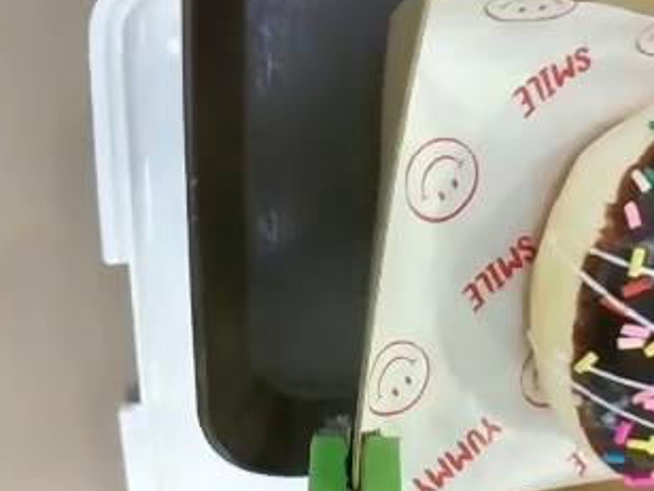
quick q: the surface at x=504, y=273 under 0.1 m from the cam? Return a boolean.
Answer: False
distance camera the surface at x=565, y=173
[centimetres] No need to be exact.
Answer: ~17 cm.
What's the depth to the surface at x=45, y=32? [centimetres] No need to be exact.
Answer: ~44 cm.
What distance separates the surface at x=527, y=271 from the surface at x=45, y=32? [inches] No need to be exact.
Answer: ~14 in.
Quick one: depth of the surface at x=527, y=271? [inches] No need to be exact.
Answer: ~7 in.
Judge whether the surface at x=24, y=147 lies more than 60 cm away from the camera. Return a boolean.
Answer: False
